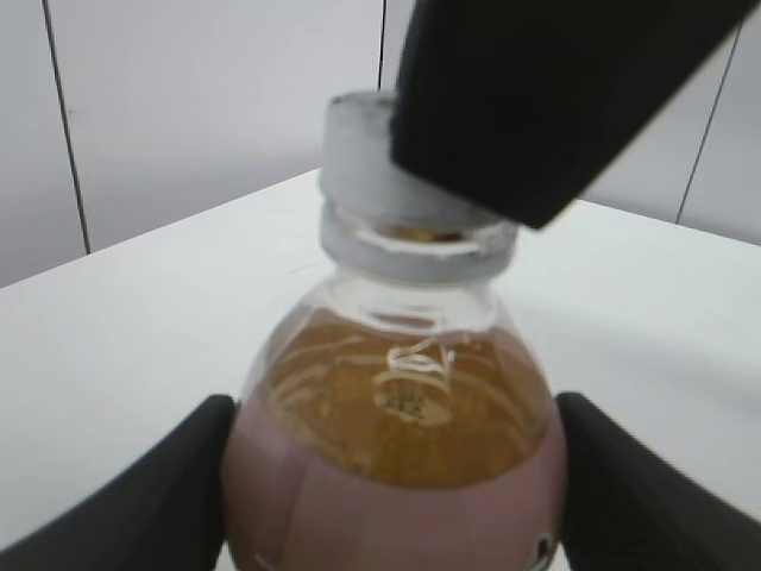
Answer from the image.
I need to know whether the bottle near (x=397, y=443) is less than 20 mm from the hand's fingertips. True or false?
false
